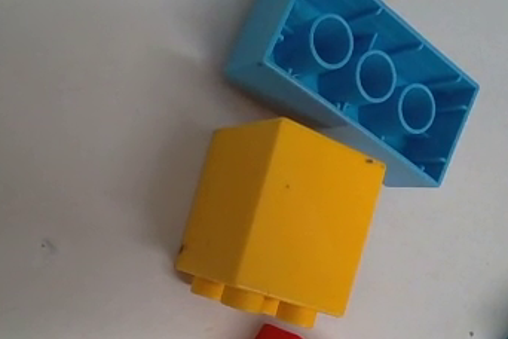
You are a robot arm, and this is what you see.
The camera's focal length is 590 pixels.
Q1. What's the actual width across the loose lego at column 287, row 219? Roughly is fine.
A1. 4 cm

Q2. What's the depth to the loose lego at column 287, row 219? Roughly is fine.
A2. 13 cm

